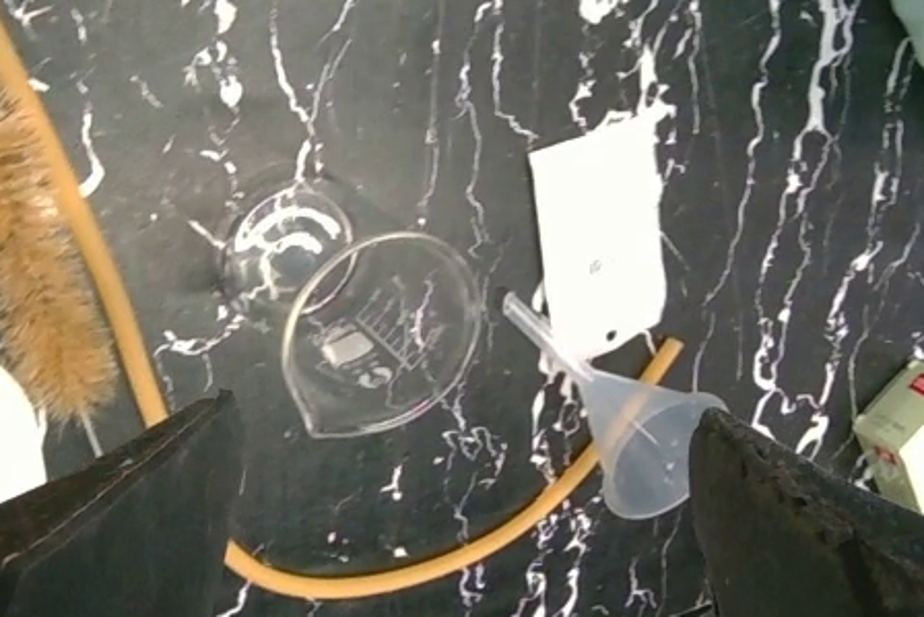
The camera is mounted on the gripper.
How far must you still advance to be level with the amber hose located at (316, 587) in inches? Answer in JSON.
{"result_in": 2.1}
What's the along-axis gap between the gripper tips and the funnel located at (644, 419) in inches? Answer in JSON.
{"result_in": 4.6}
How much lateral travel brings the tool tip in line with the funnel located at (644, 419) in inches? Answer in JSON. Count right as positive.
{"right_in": 2.9}
